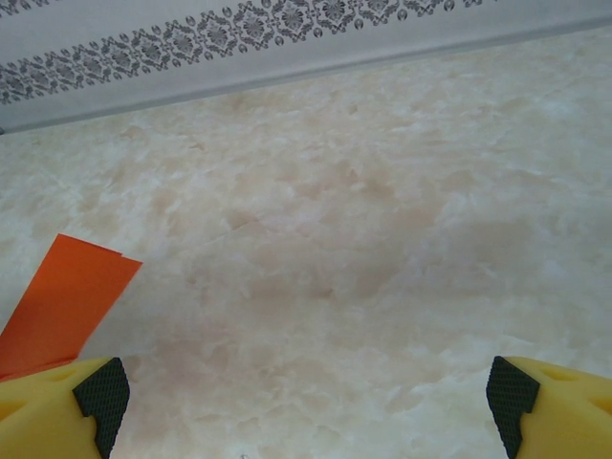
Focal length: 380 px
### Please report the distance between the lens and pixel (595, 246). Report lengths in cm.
Depth: 31.5 centimetres.

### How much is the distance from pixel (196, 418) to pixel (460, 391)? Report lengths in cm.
22.3 centimetres or so.

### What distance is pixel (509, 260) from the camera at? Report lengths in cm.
Its depth is about 32.9 centimetres.

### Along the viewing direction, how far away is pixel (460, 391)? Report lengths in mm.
Looks like 285 millimetres.

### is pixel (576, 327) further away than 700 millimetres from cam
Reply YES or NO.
NO.

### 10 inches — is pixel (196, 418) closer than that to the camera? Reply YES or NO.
NO.

